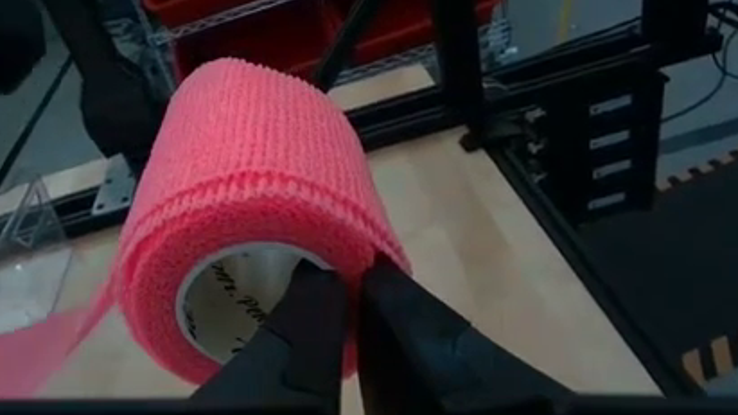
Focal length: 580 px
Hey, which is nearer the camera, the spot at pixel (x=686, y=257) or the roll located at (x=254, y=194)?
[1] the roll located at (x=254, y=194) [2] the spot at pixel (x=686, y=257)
[1] the roll located at (x=254, y=194)
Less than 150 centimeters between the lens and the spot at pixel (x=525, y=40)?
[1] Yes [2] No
[2] No
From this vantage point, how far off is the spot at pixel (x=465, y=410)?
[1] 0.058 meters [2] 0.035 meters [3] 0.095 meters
[1] 0.058 meters
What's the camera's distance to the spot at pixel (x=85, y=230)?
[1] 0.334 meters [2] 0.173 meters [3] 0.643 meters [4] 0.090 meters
[3] 0.643 meters
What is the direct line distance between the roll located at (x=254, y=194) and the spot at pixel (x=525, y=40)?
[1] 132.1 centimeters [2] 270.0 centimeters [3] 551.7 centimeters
[2] 270.0 centimeters
